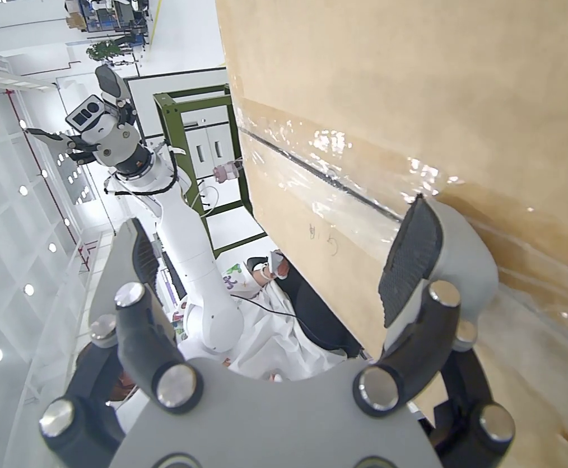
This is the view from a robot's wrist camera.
further back: the box at (415, 59) or point (10, 111):
point (10, 111)
nearer of point (233, 283) and point (468, 231):
point (468, 231)
point (157, 95) depth (from camera):
39 in
point (32, 260) depth estimate:
211 in
depth at point (371, 6):
3 in
camera depth of point (216, 175):
45 in
true distance point (468, 231) to the box at (415, 59):
2 in
